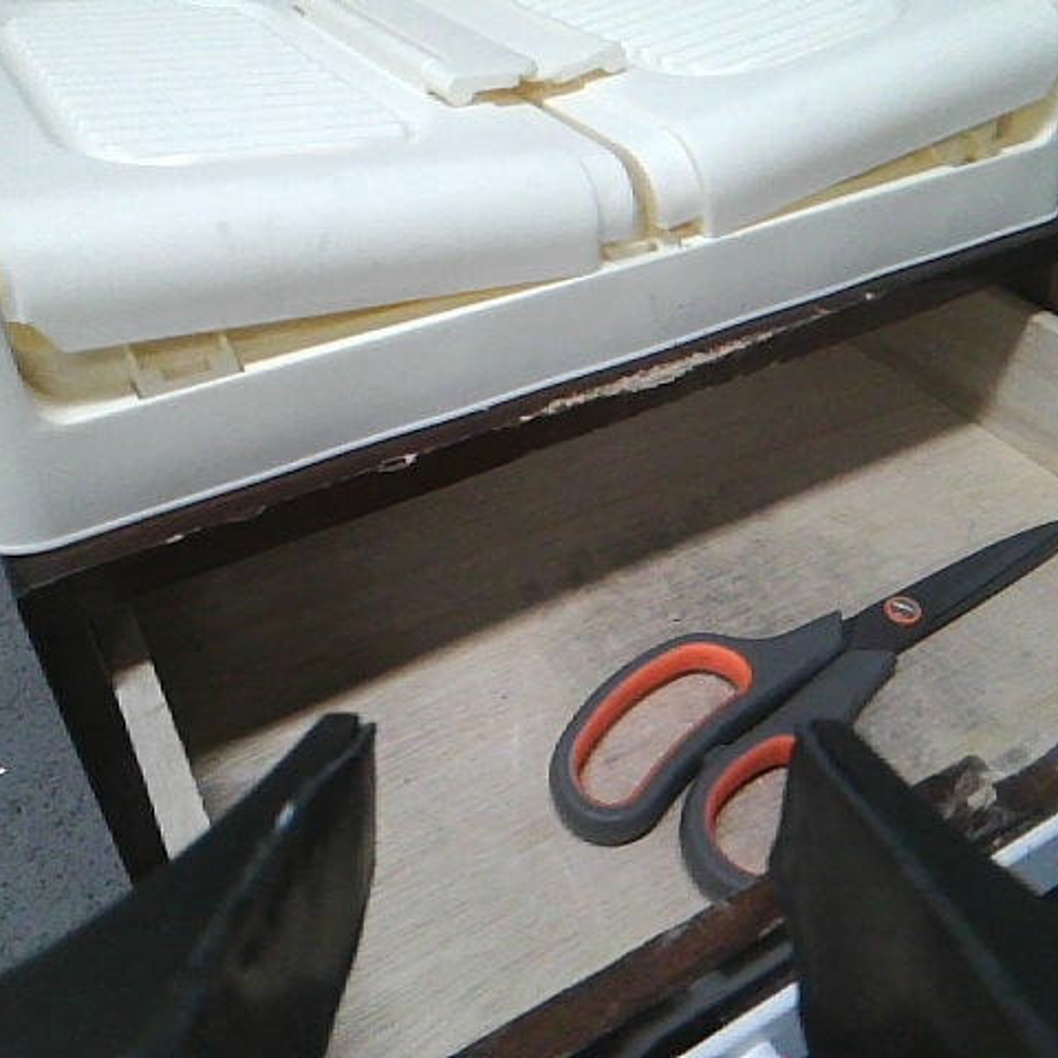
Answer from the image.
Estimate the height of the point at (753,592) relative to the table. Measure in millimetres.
It's 118 millimeters up.
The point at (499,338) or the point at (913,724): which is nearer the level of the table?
It's the point at (913,724).
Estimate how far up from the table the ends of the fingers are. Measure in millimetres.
The drop is 257 millimeters.
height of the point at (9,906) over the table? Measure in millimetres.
It's 0 millimeters up.
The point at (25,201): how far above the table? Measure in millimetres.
It's 275 millimeters up.
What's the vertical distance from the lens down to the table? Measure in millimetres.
The camera is at 353 millimeters.
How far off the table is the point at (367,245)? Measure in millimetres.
Its height is 256 millimeters.
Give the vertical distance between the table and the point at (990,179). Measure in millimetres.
Its height is 226 millimeters.
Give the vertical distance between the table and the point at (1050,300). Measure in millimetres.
Its height is 172 millimeters.
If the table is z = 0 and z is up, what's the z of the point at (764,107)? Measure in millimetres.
It's 260 millimeters up.
